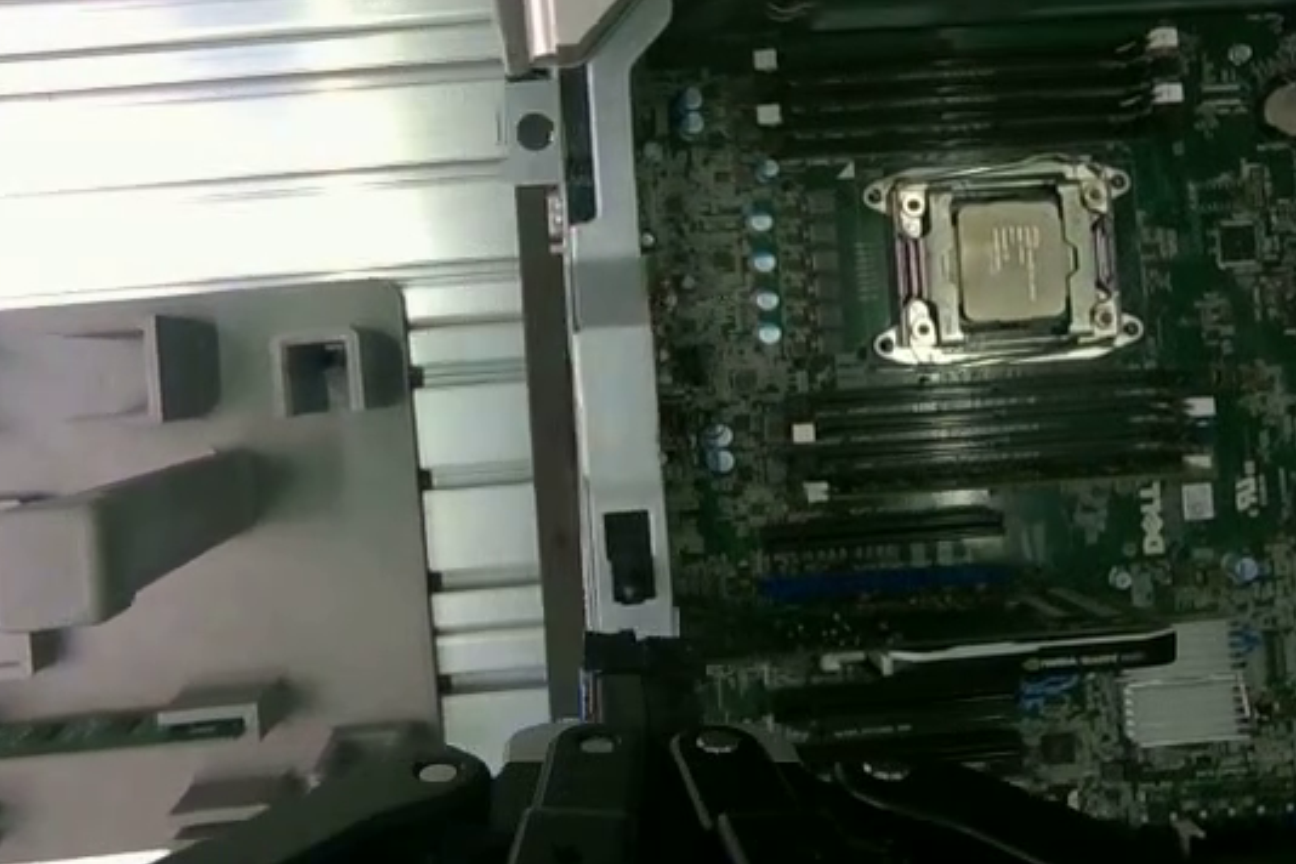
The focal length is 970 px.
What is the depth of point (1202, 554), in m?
0.359
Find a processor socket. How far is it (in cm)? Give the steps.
Position in the image: (1005, 248)
Edges: (896, 269), (1114, 255)
Size in pixels = √((1114 − 896)² + (269 − 255)²) = 218 px
True size ≈ 8.3 cm
Distance from the camera = focal length × true size / size in pixels = 970 × 8.3 / 218 = 36.9 cm
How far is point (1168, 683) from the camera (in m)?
0.348
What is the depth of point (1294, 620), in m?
0.358
